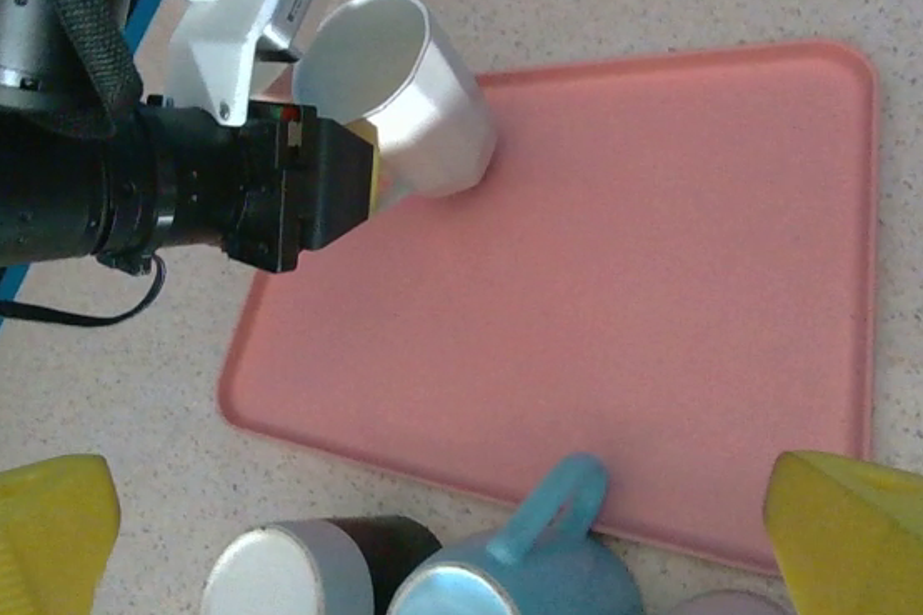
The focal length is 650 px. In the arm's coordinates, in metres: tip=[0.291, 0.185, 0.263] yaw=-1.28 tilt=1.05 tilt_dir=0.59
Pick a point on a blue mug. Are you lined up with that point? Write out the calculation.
Blue mug: pixel (535, 579)
Spot straight below the gripper: (702, 571)
Gap right in the image ≈ -0.045 m
Gap up in the image ≈ -0.004 m
Image right, in the arm's axes = (cos(yaw), sin(yaw)) = (cos(-1.28), sin(-1.28)) = (0.287, -0.958)
Image up, in the arm's axes = (-sin(yaw), cos(yaw)) = (0.958, 0.287)
Move = gap right * image right + gap up * image up = -0.045 * (0.287, -0.958) + (-0.004) * (0.958, 0.287) = (-0.017, 0.042) m
New position = tip + move = (0.291, 0.185) + (-0.017, 0.042) = (0.274, 0.227) m
Distance to move = sqrt((-0.017)^2 + 0.042^2) = 0.045 m
Lined up (within 0.02 m)? 0.045 >= 0.02, so no
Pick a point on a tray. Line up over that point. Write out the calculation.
Tray: pixel (647, 295)
Spot straight below the gripper: (702, 571)
Gap right in the image ≈ -0.002 m
Gap up in the image ≈ 0.131 m
Image right, in the arm's axes = (cos(yaw), sin(yaw)) = (cos(-1.28), sin(-1.28)) = (0.287, -0.958)
Image up, in the arm's axes = (-sin(yaw), cos(yaw)) = (0.958, 0.287)
Move = gap right * image right + gap up * image up = -0.002 * (0.287, -0.958) + 0.131 * (0.958, 0.287) = (0.125, 0.040) m
New position = tip + move = (0.291, 0.185) + (0.125, 0.040) = (0.416, 0.225) m
Distance to move = sqrt(0.125^2 + 0.040^2) = 0.131 m
Lined up to begin with (within 0.02 m)? 0.131 >= 0.02, so no
